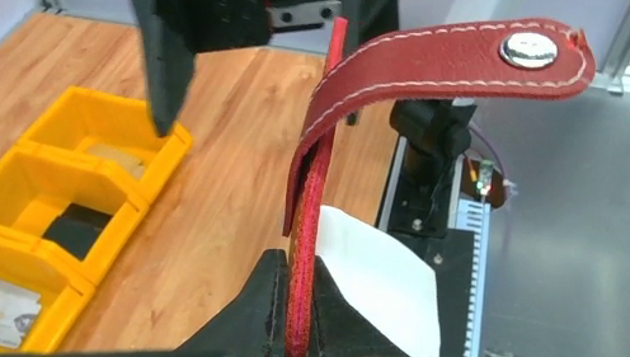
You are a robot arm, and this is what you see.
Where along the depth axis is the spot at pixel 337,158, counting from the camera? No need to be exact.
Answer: 75 centimeters
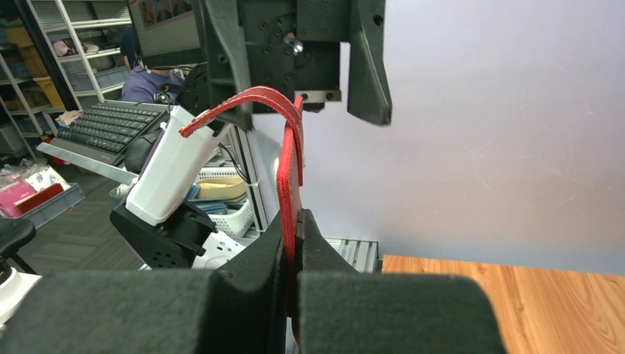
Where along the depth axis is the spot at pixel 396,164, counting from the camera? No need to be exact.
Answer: 68 centimeters
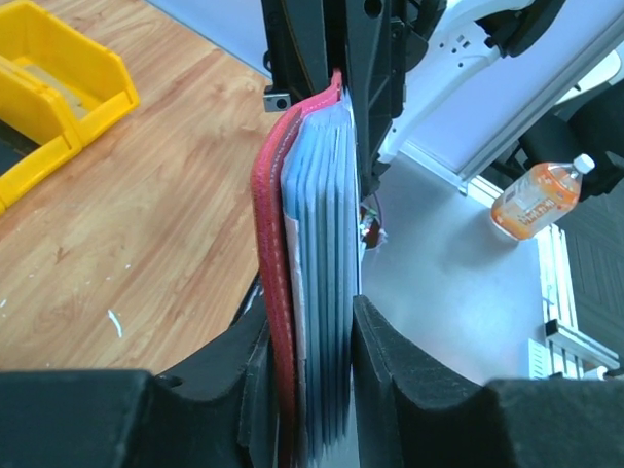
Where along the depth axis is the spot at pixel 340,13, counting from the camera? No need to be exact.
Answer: 19 centimeters
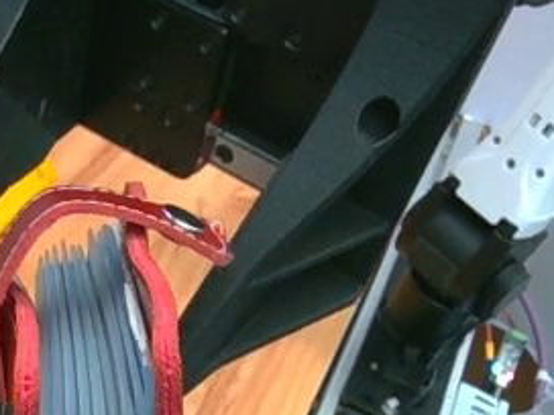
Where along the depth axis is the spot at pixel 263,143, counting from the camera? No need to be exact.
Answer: 25 centimeters
